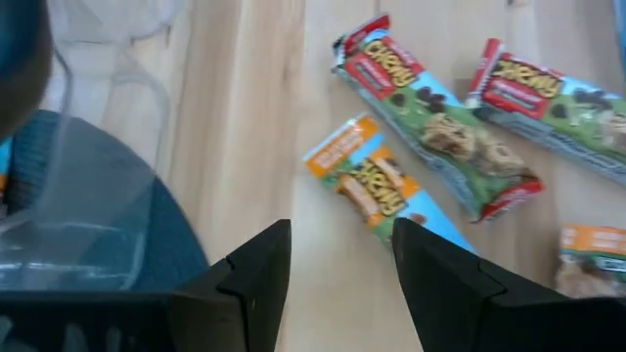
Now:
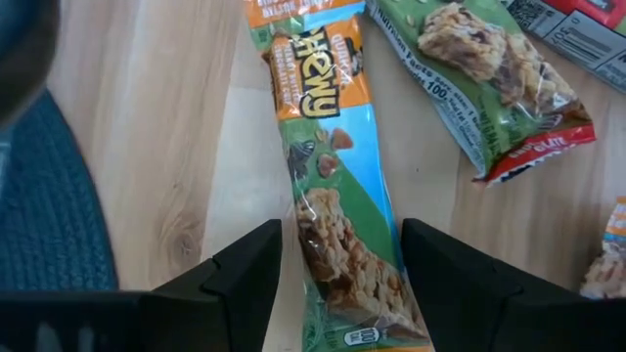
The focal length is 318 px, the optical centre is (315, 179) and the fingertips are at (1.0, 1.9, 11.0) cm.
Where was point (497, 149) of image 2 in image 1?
[482, 201]
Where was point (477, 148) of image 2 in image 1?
[470, 200]
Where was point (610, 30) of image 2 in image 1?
[538, 121]
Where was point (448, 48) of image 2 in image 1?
[440, 142]
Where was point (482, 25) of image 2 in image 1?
[459, 126]
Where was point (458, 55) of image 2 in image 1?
[447, 146]
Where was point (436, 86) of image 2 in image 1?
[437, 163]
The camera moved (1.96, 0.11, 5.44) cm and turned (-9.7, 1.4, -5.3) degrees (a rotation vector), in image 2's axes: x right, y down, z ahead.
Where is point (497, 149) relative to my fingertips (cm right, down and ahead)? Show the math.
Match in image 1: (482, 201)
Lens distortion: small
With the camera's turn undone = (482, 201) rotated by (9.7, -1.4, 5.3) degrees = (472, 162)
Disparity in x = 472 − 497 = -25 px
Pixels from centre = 472 − 315 = 157 px
Depth = (focal length × move right − pixels from centre × move ahead) / disparity = (318 × 1.96 − 157 × 5.44) / (-25) = (623.28 − 854.08) / (-25) = -230.8 / (-25) = 9.2 cm
Right of the camera = (x − centre x) × depth / focal length = (497 − 315) × 9.2 / 318 = 5.3 cm
Down from the camera = (y − centre y) × depth / focal length = (149 − 179) × 9.2 / 318 = -0.9 cm
From the fingertips = (right, down, depth) − fingertips = (5.3, -0.9, 9.2) − (1.0, 1.9, 11.0) = (4.3, -2.8, -1.8) cm
If I closed now, would that point be between the fingertips? no
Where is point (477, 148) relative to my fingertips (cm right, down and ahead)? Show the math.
Match in image 1: (470, 200)
Lens distortion: small
With the camera's turn undone = (470, 200) rotated by (9.7, -1.4, 5.3) degrees = (460, 160)
Disparity in x = 460 − 477 = -17 px
Pixels from centre = 460 − 315 = 145 px
Depth = (focal length × move right − pixels from centre × move ahead) / disparity = (318 × 1.96 − 145 × 5.44) / (-17) = (623.28 − 788.8) / (-17) = -165.52 / (-17) = 9.7 cm
Right of the camera = (x − centre x) × depth / focal length = (477 − 315) × 9.7 / 318 = 4.9 cm
Down from the camera = (y − centre y) × depth / focal length = (148 − 179) × 9.7 / 318 = -0.9 cm
From the fingertips = (right, down, depth) − fingertips = (4.9, -0.9, 9.7) − (1.0, 1.9, 11.0) = (3.9, -2.8, -1.3) cm
If I closed now, would that point be between the fingertips? no
